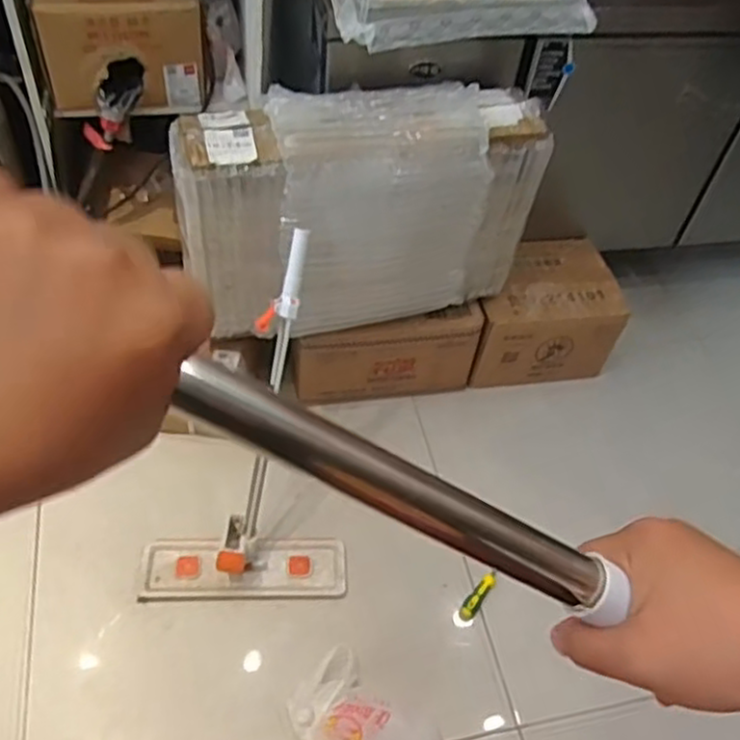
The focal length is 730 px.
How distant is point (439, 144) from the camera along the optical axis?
47.32 inches

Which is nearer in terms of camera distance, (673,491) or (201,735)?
(201,735)

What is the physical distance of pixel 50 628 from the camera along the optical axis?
1.275 metres

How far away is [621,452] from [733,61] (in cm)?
84.1

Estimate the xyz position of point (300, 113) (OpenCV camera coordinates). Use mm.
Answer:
(-112, -411, 1169)

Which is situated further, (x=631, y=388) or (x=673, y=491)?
(x=631, y=388)

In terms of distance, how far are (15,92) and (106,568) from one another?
0.866 metres

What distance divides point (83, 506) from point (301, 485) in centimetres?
40.8

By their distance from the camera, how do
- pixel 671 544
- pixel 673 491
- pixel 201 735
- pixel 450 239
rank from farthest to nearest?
pixel 673 491, pixel 450 239, pixel 201 735, pixel 671 544

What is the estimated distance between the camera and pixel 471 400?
1.776 meters

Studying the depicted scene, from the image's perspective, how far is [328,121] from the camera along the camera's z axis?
1.173 meters

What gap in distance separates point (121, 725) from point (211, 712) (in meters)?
0.145

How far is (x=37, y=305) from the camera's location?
184 millimetres

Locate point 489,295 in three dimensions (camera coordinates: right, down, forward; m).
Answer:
(0.255, -0.159, 1.549)

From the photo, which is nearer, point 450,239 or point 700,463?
point 450,239

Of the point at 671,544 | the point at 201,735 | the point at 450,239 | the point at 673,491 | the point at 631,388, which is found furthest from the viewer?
the point at 631,388

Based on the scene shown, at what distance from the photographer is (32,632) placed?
127.1 cm

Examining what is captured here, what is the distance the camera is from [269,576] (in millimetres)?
1350

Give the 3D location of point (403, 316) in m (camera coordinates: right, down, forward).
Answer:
(0.068, -0.109, 1.487)

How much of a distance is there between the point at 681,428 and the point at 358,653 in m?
1.003

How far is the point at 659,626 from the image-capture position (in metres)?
0.279

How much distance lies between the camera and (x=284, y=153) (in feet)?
3.700

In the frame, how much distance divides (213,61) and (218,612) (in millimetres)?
1010
